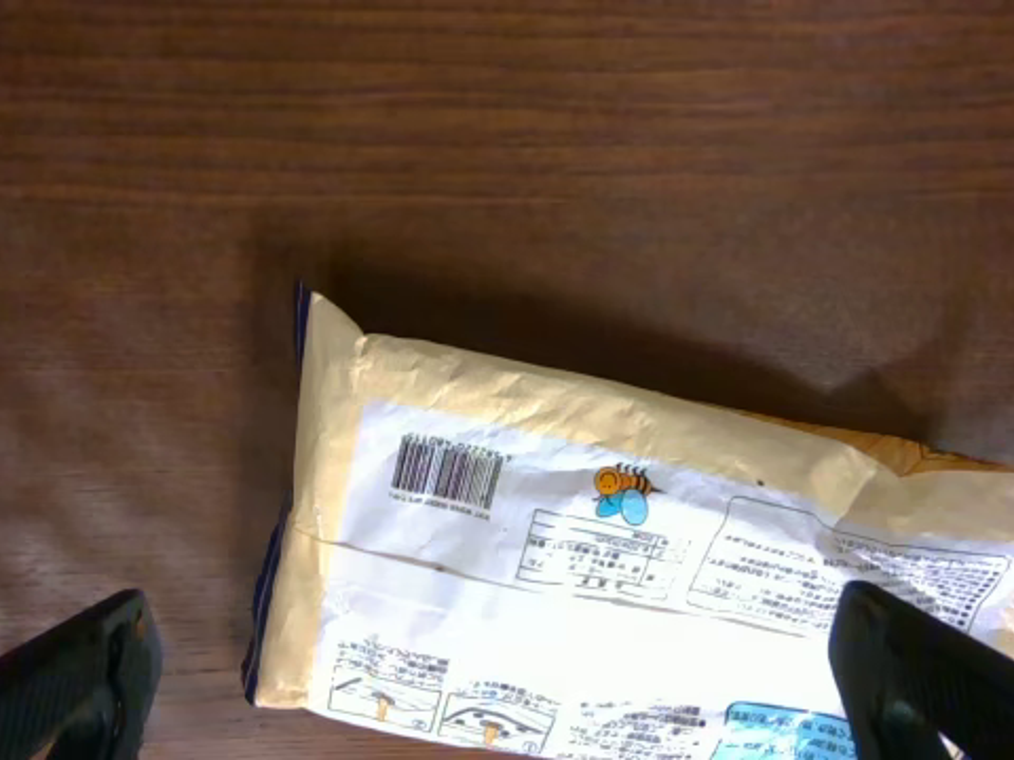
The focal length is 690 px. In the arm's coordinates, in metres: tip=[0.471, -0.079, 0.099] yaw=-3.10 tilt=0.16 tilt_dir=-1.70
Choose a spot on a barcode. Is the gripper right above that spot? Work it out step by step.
Barcode: pixel (444, 471)
Where the gripper would land: (489, 435)
Error right in the picture ~ -0.010 m
Error up in the picture ~ -0.010 m
Picture right, in the arm's axes = (cos(yaw), sin(yaw)) = (cos(-3.10), sin(-3.10)) = (-0.999, -0.042)
Picture up, in the arm's axes = (-sin(yaw), cos(yaw)) = (0.042, -0.999)
Move = error right * picture right + error up * picture up = -0.010 * (-0.999, -0.042) + (-0.010) * (0.042, -0.999) = (0.010, 0.010) m
New position = tip + move = (0.471, -0.079) + (0.010, 0.010) = (0.481, -0.069) m
Distance to move = sqrt(0.010**2 + 0.010**2) = 0.014 m
Lined up (within 0.02 m)? 0.014 < 0.02, so yes
